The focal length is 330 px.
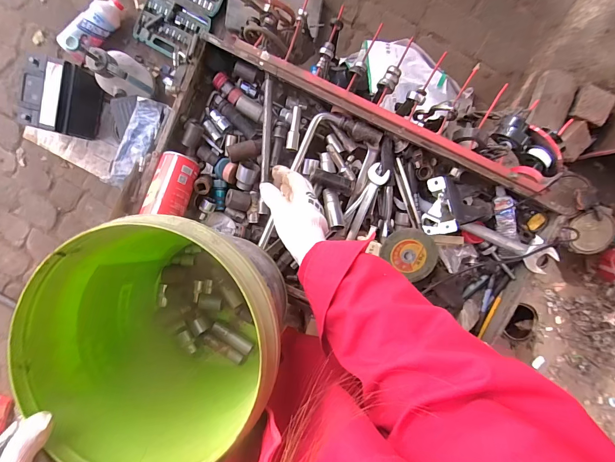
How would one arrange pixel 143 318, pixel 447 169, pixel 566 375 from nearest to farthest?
pixel 143 318 → pixel 447 169 → pixel 566 375

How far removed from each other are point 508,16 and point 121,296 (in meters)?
1.390

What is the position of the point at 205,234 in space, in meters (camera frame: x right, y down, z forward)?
(-0.103, 0.003, 0.330)

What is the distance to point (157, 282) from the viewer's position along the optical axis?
0.546m

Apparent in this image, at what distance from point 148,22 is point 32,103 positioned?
1.536ft

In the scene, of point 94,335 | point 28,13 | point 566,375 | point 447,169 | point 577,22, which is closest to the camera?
point 94,335

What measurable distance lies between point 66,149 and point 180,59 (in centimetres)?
98.4

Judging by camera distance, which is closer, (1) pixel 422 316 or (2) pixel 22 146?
(1) pixel 422 316

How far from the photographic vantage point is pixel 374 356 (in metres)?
0.367

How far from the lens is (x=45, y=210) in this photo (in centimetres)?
125.2

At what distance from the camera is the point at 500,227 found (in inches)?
23.25

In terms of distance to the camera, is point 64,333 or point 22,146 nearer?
point 64,333

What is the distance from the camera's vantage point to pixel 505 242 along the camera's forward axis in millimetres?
575

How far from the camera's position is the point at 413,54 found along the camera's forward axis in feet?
3.373

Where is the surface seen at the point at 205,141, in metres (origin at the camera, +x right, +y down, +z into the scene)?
(-0.184, -0.161, 0.590)

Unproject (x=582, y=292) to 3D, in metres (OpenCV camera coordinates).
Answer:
(1.052, 0.235, 1.251)

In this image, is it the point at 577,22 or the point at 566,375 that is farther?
the point at 566,375

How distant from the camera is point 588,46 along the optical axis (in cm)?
107.0

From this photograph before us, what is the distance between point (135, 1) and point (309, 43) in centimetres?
91.3

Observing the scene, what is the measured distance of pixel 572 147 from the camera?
1.063m

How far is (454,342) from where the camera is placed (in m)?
0.339

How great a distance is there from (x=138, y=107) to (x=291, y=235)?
872 millimetres

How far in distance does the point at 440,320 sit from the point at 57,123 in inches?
49.73
